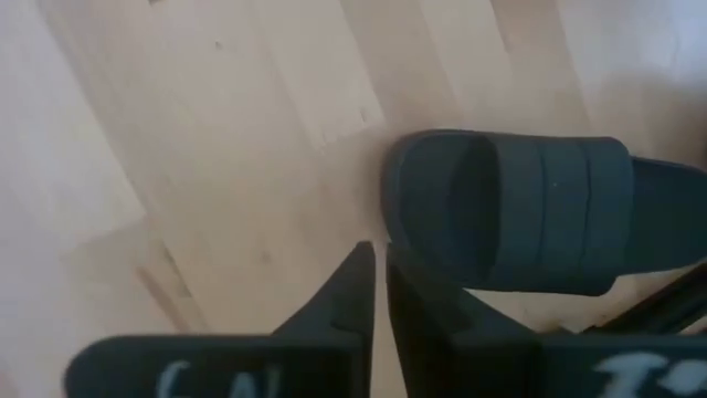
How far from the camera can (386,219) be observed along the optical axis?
0.692 ft

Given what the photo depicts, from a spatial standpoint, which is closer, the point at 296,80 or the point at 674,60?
the point at 296,80

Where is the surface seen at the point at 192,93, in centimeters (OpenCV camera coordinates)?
(-8.9, -5.7, 19.5)

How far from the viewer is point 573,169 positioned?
18.1 centimetres

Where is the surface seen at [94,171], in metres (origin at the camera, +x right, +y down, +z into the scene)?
(-0.138, -0.013, 0.187)

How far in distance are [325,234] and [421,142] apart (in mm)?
78

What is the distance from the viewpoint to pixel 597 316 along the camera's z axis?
0.26 m

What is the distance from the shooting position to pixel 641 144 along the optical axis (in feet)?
0.84

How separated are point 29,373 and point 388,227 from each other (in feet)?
0.68

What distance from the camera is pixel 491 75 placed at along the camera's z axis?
23.0 centimetres

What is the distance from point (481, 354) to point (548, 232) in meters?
0.15

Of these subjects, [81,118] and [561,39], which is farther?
[561,39]

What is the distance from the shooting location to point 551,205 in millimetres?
179

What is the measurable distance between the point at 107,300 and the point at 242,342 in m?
0.20

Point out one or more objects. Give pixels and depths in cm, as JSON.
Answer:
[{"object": "loose black slide", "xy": [530, 210], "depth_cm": 17.9}]

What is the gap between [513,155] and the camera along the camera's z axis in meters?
0.18

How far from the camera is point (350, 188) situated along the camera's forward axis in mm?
215
